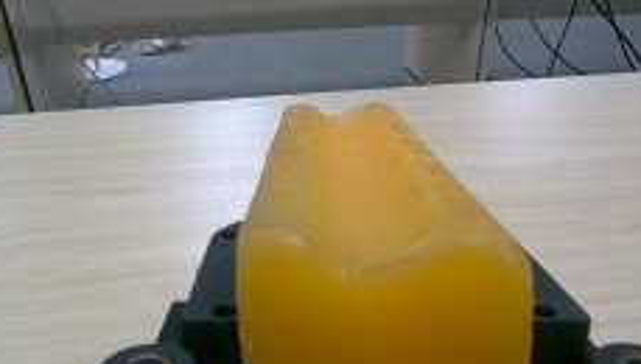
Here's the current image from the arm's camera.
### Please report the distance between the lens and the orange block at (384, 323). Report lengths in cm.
Roughly 6 centimetres.

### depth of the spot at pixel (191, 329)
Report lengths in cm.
Roughly 8 centimetres.

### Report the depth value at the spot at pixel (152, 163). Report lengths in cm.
Roughly 33 centimetres.

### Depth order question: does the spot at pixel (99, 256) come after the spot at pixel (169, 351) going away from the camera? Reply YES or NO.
YES.

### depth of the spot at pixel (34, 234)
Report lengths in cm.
Roughly 28 centimetres.

